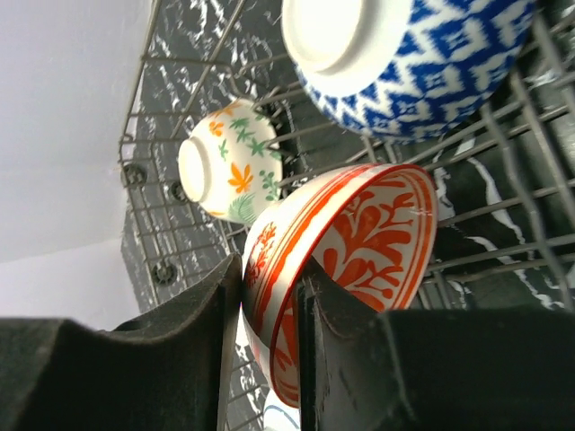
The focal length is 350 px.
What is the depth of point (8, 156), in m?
0.628
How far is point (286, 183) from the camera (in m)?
0.291
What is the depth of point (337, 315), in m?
0.079
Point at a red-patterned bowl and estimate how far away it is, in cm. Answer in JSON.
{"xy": [364, 219], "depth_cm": 17.5}
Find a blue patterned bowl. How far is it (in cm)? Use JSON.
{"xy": [444, 53], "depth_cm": 12.9}
